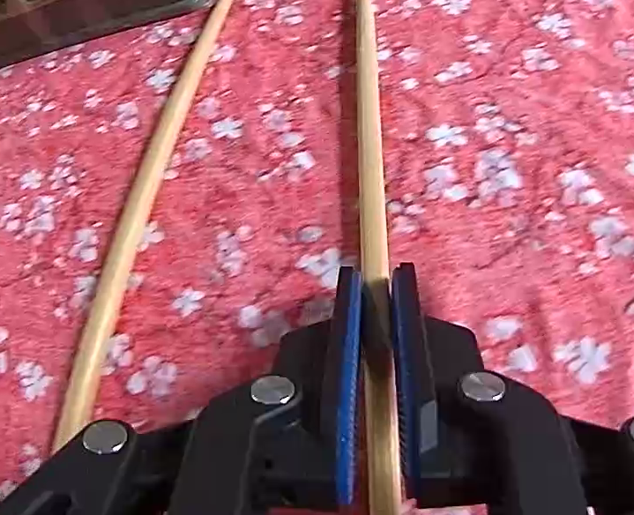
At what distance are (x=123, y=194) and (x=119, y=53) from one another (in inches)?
3.04

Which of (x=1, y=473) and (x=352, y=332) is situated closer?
(x=352, y=332)

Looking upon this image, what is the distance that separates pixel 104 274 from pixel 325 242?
6.5 centimetres

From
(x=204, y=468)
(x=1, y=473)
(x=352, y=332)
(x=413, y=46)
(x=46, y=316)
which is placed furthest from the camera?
(x=413, y=46)

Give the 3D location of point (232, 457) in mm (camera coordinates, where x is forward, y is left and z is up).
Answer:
(72, 12, -28)

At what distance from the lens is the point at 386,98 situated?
164mm

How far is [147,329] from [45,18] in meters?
0.155

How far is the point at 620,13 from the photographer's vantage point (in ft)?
0.533

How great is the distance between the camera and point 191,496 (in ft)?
0.214

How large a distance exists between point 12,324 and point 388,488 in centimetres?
12.1

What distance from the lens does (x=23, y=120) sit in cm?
19.8

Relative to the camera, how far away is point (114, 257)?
152mm

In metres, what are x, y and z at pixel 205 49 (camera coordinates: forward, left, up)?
(0.187, 0.042, 0.074)

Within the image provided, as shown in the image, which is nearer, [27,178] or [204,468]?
[204,468]

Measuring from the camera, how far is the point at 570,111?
14.7 cm

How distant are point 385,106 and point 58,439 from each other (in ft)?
0.450

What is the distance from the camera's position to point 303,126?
0.542 ft

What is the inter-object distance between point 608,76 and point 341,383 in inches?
5.30

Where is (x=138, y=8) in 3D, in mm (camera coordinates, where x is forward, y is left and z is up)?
(206, 79, 102)

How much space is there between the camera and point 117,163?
0.175 m

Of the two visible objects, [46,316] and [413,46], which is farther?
[413,46]

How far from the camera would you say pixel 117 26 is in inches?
8.26

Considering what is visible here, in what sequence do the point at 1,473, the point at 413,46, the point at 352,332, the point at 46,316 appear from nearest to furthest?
the point at 352,332 → the point at 1,473 → the point at 46,316 → the point at 413,46
